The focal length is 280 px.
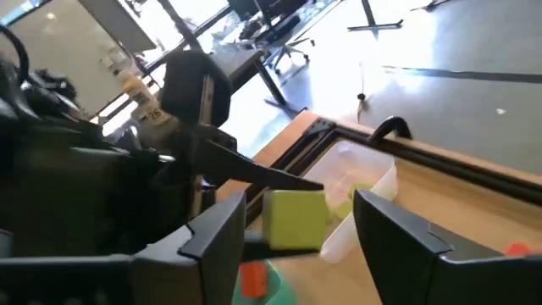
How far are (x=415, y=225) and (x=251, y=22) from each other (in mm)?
2426

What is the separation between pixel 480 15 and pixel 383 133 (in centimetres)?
248.3

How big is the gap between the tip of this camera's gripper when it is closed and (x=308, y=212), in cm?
4.8

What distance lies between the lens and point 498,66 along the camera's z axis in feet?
5.659

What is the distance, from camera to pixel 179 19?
118.2 centimetres

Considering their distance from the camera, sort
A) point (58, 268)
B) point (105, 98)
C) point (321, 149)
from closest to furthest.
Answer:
point (58, 268), point (321, 149), point (105, 98)

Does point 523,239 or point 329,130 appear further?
point 329,130

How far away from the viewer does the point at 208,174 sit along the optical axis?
0.539 ft

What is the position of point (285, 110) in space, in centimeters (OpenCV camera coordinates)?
(10.1, -41.8, 272.3)

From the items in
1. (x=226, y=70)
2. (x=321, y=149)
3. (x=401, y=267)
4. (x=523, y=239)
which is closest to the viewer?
(x=401, y=267)

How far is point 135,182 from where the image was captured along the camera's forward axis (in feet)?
0.505

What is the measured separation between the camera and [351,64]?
2.735 metres

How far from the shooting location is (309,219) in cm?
15.5

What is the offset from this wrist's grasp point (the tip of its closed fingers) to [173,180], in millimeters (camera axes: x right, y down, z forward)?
(-73, -1, 58)

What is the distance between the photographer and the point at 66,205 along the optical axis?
0.383 feet

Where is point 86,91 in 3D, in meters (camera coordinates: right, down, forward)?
(-1.765, -0.570, 2.545)

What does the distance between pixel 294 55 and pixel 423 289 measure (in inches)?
149.64

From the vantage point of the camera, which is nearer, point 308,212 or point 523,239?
point 308,212

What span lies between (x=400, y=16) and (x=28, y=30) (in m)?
3.454

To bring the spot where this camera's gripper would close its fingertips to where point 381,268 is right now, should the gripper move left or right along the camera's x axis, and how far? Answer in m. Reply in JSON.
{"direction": "right", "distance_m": 0.022}

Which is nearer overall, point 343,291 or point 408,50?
point 343,291

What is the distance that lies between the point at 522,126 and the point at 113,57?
3.120 m

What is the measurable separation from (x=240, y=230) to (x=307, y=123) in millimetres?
660

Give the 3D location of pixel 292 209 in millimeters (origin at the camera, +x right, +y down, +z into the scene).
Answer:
(9, 31, 152)

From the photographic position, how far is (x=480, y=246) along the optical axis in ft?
0.205

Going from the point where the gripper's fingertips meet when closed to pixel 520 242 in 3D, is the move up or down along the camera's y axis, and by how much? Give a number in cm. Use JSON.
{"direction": "down", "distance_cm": 8.8}

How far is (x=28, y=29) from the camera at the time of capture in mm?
2197
